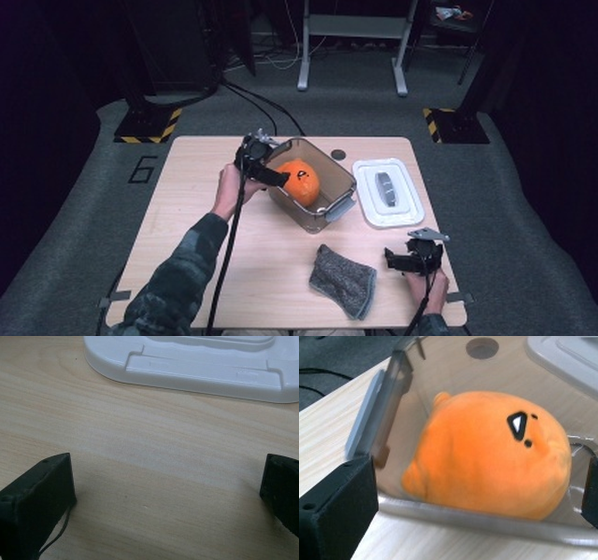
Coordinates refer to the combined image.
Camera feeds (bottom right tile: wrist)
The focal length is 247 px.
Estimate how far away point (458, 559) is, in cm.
24.8
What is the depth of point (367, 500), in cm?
9.1
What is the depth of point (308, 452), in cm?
31.9
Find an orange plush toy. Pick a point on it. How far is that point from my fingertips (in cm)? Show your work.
Where the fingertips would meet: at (480, 470), depth: about 11.2 cm
Orange plush toy: at (490, 470), depth: about 17.3 cm
Ahead = object depth - fingertip depth = 17.3 - 11.2 = 6.1 cm
Right of the fingertips: about 1.3 cm
Down from the fingertips: about 0.4 cm
Distance = sqrt(ahead^2 + right^2 + down^2) = sqrt(6.1^2 + 1.3^2 + 0.4^2) = 6.2 cm
